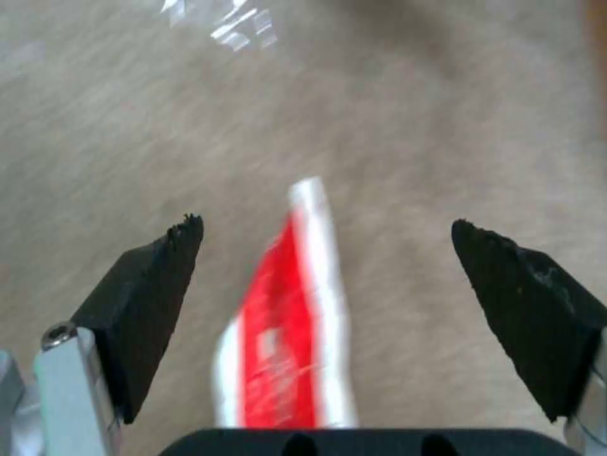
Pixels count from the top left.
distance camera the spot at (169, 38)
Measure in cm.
28.8
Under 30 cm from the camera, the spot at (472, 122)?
no
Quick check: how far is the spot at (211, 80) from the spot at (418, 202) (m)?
0.225
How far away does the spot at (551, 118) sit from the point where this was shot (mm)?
423
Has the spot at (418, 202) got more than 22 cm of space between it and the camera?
yes
